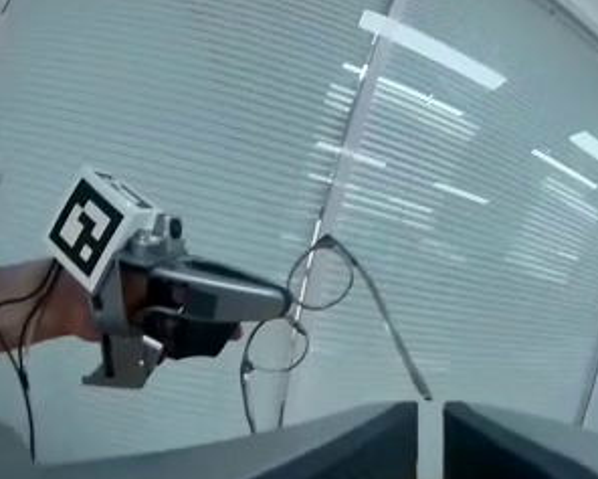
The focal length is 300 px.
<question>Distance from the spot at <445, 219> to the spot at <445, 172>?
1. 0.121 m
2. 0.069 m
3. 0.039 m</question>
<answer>1. 0.121 m</answer>
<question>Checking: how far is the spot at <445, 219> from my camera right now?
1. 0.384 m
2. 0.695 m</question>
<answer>2. 0.695 m</answer>
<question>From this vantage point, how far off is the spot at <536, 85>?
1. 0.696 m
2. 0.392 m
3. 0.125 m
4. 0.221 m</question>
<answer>1. 0.696 m</answer>
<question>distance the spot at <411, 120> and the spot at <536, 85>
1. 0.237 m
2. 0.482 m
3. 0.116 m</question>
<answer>2. 0.482 m</answer>
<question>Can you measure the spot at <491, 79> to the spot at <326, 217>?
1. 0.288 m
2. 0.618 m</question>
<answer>2. 0.618 m</answer>
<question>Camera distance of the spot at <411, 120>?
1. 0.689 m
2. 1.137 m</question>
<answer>1. 0.689 m</answer>
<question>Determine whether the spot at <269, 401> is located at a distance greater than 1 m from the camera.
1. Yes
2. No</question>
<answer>2. No</answer>
